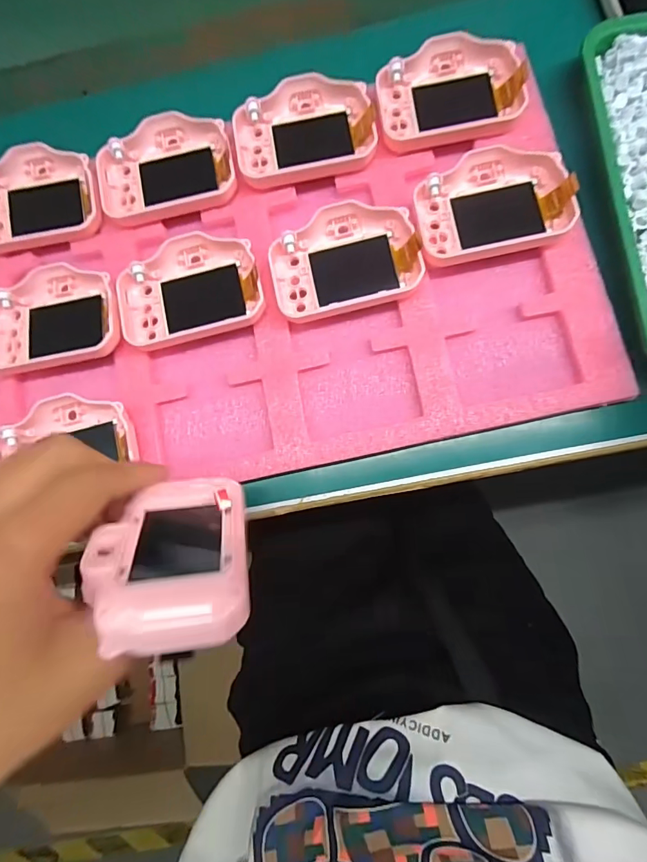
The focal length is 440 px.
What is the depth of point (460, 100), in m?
0.258
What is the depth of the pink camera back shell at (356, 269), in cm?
25.5
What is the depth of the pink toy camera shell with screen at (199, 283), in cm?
26.2
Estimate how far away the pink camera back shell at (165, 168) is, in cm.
27.4
